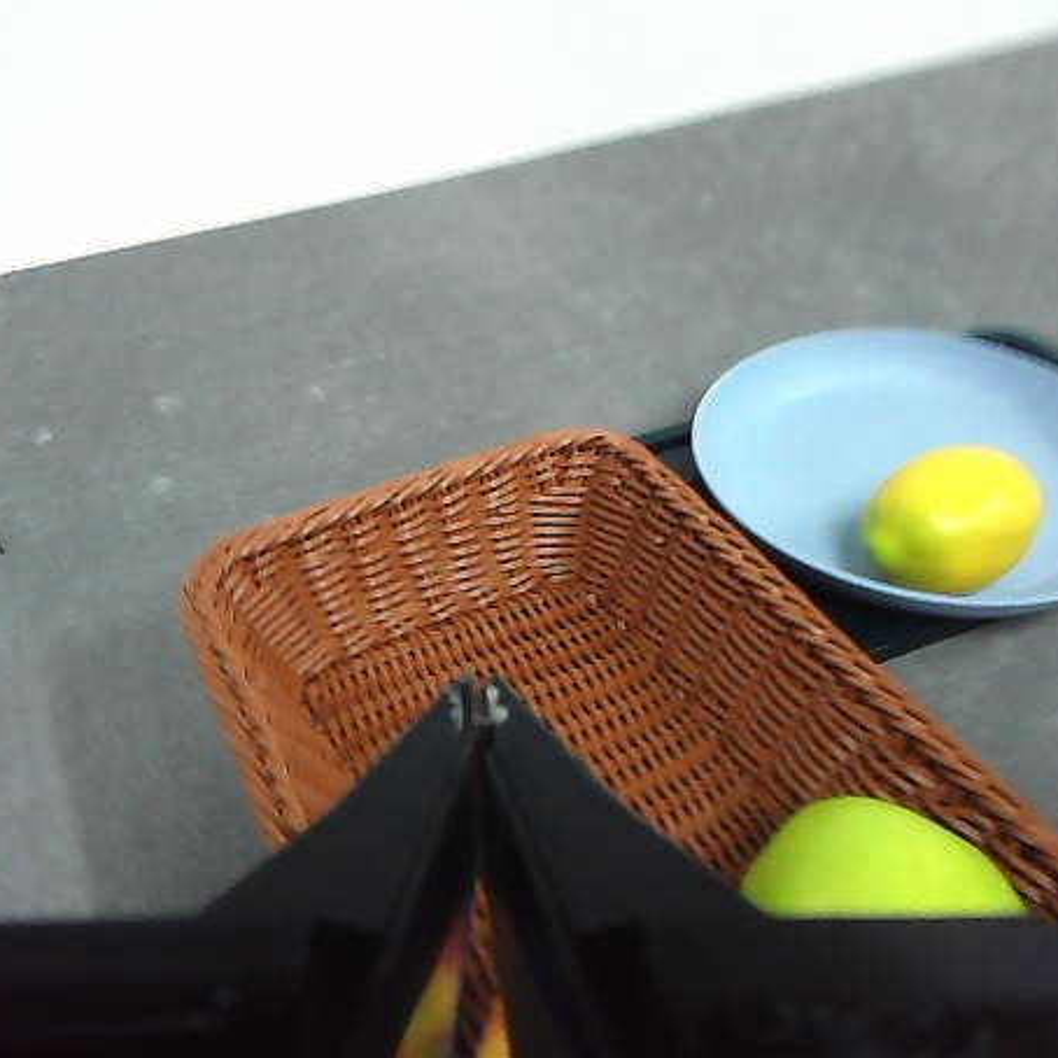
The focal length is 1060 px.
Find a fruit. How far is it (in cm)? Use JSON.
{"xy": [849, 858], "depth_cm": 27.4}
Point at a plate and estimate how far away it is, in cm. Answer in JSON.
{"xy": [814, 418], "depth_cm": 53.6}
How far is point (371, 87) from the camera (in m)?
0.73
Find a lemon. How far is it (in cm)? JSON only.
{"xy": [954, 520], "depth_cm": 41.2}
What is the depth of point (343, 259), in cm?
70.3
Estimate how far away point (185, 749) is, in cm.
40.5
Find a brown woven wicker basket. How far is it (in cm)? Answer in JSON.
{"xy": [548, 562], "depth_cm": 45.2}
